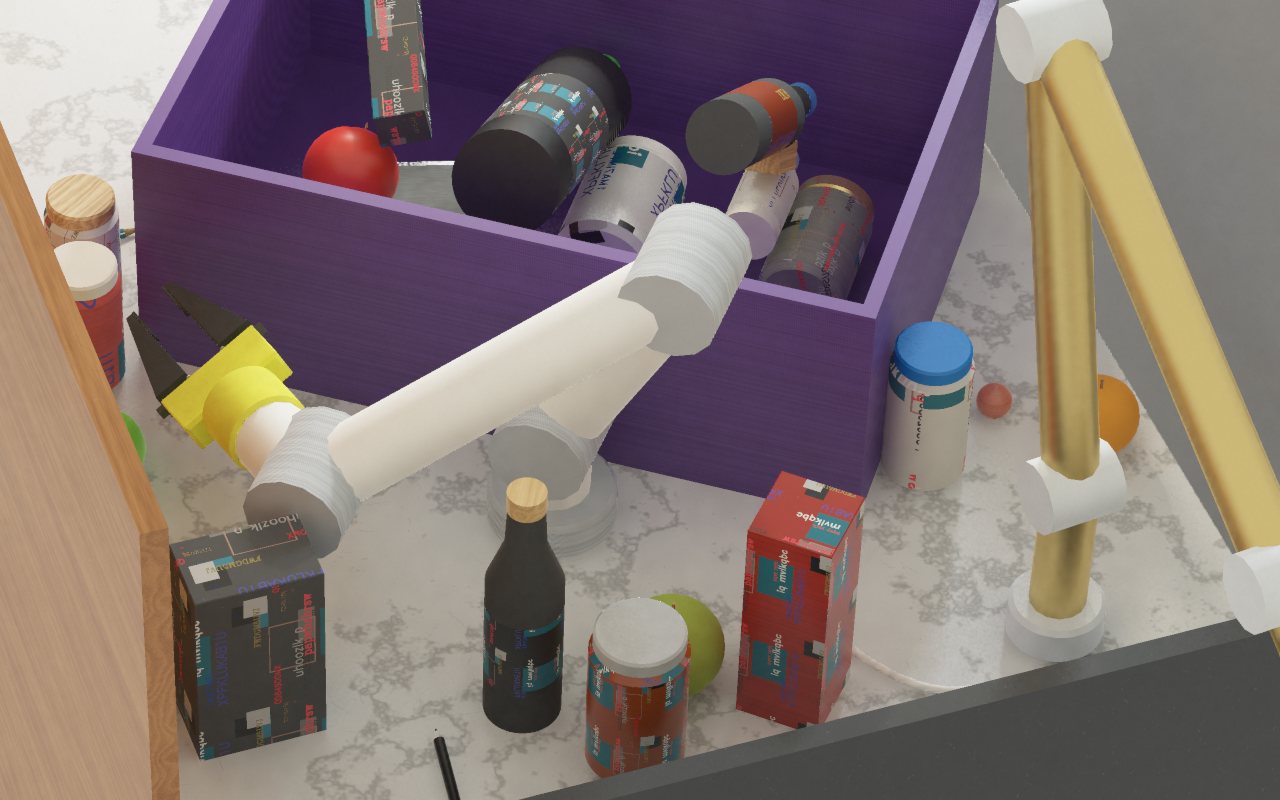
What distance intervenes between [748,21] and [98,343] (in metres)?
0.609

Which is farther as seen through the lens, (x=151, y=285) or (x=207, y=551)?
(x=151, y=285)

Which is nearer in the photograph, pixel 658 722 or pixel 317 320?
pixel 658 722

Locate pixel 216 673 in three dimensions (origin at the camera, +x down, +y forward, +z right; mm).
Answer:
(202, 3972, -313)

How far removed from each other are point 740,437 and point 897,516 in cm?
14.2

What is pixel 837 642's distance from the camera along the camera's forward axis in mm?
4038

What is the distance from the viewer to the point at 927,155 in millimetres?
4214

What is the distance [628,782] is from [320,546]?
1.059 feet

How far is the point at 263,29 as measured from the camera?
14.561 feet

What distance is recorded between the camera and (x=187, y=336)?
14.150 ft

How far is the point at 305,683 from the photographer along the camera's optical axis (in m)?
4.015

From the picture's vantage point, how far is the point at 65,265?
4237 millimetres

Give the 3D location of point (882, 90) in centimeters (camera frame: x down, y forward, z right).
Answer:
(-25.6, 444.6, 20.1)

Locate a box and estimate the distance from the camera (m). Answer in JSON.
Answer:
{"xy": [799, 601], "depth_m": 3.979}

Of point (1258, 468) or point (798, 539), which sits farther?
point (798, 539)

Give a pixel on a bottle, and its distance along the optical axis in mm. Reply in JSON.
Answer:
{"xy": [763, 207], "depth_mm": 4341}

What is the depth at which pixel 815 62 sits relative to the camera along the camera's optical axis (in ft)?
14.586

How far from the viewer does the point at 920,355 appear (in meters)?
4.179

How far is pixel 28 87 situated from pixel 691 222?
2.663 feet
